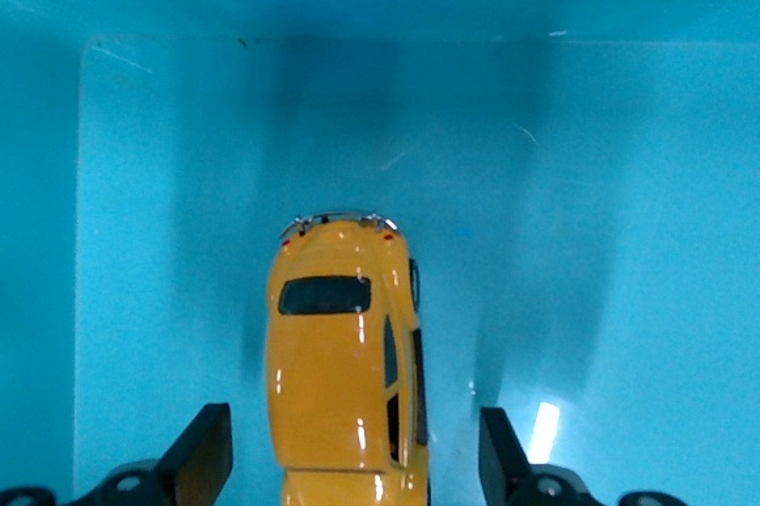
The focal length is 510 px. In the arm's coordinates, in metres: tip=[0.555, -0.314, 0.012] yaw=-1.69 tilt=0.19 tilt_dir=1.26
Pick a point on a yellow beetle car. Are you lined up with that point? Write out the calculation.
Yellow beetle car: at (345, 376)
Where the gripper would land: (358, 425)
Offset right in the image ≈ 0.003 m
Offset up in the image ≈ 0.025 m
Image right, in the arm's axes = (cos(yaw), sin(yaw)) = (cos(-1.69), sin(-1.69)) = (-0.119, -0.993)
Image up, in the arm's axes = (-sin(yaw), cos(yaw)) = (0.993, -0.119)
Move = offset right × image right + offset up × image up = 0.003 × (-0.119, -0.993) + 0.025 × (0.993, -0.119) = (0.024, -0.006) m
Target = tip + move = (0.555, -0.314) + (0.024, -0.006) = (0.579, -0.320) m
Distance to move = √(0.024² + (-0.006)²) = 0.025 m
Lined up (within 0.02 m)? 0.025 ≥ 0.02, so no
